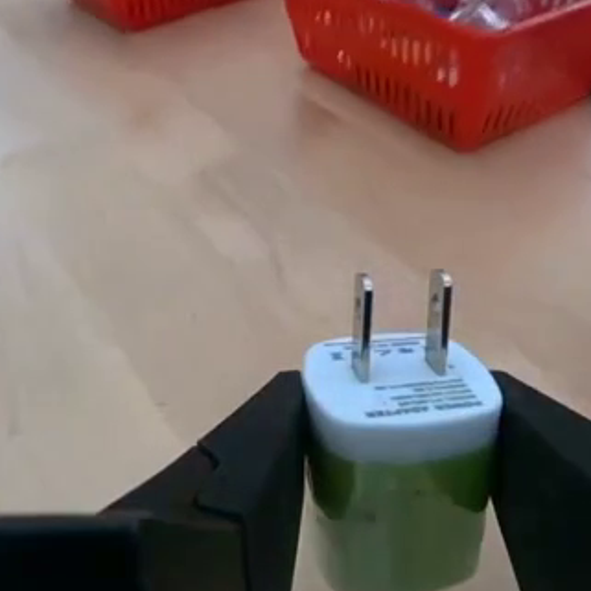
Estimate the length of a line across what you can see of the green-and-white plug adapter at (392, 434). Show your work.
Actual span ≈ 2.7 cm
Edges: (314, 440), (496, 427)
Span in pixels = sqrt((496 - 314)^2 + (440 - 427)^2) = 182 px
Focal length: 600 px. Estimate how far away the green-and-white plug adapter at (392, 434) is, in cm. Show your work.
Distance = focal length * actual span / span in pixels = 600 * 2.7 / 182 = 8.9 cm
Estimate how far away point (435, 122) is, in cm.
25.7
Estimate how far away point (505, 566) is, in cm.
13.2
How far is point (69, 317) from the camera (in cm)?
19.1
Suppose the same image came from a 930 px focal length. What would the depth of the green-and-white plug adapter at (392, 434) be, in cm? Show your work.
Distance = focal length * actual span / span in pixels = 930 * 2.7 / 182 = 13.8 cm
